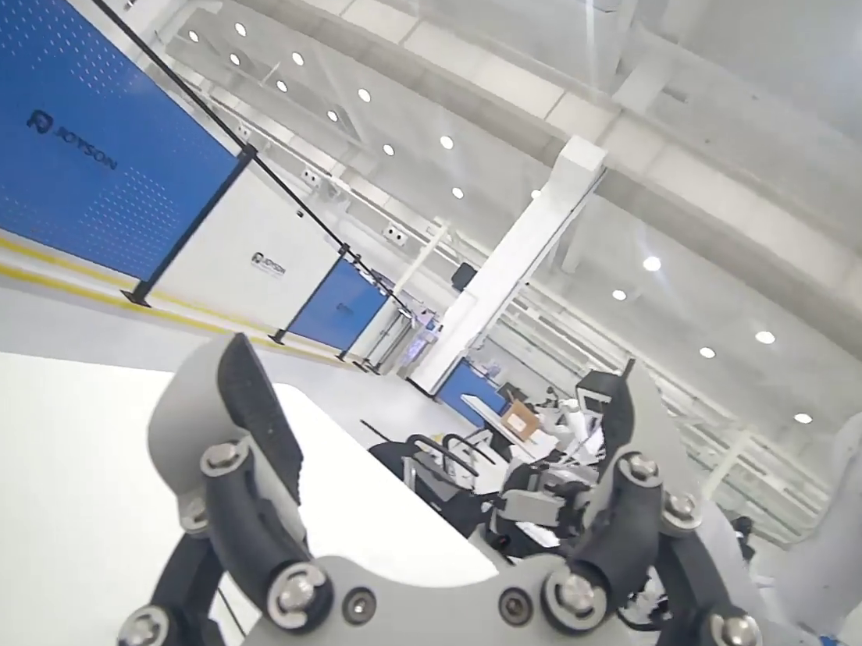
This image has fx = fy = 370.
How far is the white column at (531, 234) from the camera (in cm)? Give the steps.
Real size ≈ 307.8 cm
Edges: (422, 388), (595, 146)
Size in pixels = √((595 − 422)² + (388 − 146)²) = 297 px
Distance = focal length × real size ÷ size in pixels = 370 × 307.8 ÷ 297 = 383.5 cm
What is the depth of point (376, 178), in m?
5.770
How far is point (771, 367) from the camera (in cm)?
462.1
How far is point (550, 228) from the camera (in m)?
4.017
